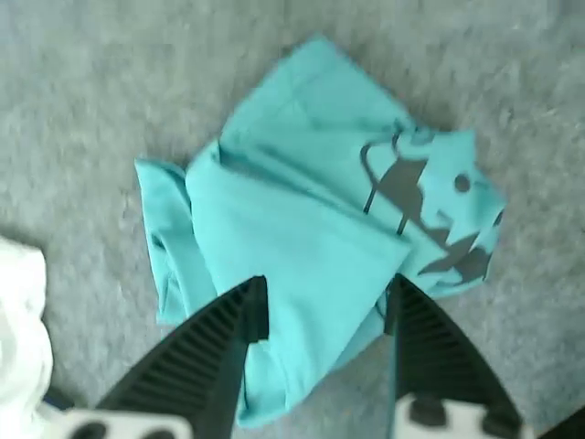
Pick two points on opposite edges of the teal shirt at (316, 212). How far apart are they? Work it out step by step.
Real size ~ 19.8 cm
Edges: (157, 319), (439, 131)
Size in the image = sqrt((439 - 157)**2 + (319 - 131)**2) = 339 px
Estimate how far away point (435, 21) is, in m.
0.235
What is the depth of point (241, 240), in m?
0.216
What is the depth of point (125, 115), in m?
0.253
